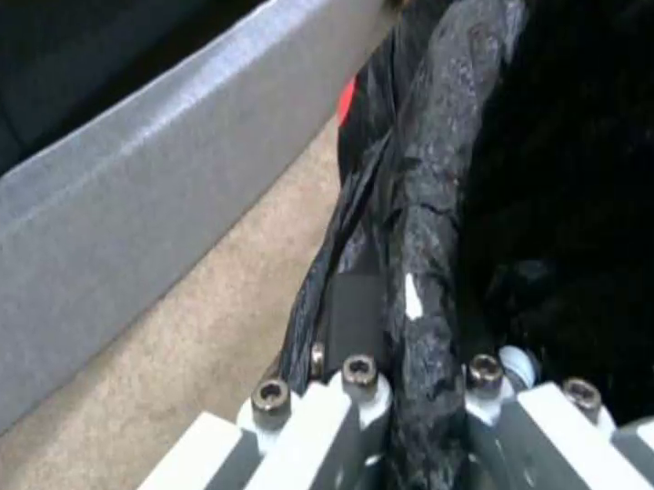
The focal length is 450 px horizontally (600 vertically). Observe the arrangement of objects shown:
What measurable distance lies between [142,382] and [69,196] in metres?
0.171

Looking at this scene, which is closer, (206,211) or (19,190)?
(19,190)

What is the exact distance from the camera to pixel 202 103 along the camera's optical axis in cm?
48.1

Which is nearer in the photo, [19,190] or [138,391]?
[19,190]

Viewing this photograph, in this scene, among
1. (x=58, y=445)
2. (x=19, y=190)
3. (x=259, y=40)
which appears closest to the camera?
(x=19, y=190)

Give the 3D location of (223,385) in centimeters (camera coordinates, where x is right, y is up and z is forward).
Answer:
(-11.3, -11.6, 49.1)

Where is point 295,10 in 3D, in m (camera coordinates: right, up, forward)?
(-0.039, 0.222, 0.569)

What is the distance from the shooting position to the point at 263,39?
53.3 centimetres

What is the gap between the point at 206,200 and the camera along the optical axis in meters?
0.543

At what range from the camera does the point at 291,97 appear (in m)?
0.605

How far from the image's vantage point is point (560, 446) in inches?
2.81

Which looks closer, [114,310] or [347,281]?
[347,281]

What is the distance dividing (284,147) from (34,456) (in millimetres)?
395

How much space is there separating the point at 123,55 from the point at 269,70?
17.0 cm

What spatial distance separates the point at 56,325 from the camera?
0.450m

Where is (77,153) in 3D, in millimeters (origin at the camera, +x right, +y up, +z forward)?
(-226, 62, 417)

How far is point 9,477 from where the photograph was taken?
1.447ft

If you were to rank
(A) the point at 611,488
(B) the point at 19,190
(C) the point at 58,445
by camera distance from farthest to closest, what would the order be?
(C) the point at 58,445
(B) the point at 19,190
(A) the point at 611,488

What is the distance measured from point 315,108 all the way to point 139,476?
43.2cm

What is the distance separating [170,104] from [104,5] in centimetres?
8.8

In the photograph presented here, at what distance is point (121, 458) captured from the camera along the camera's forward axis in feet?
1.475

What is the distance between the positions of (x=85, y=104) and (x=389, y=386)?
42.0cm

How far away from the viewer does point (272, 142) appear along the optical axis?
1.983ft
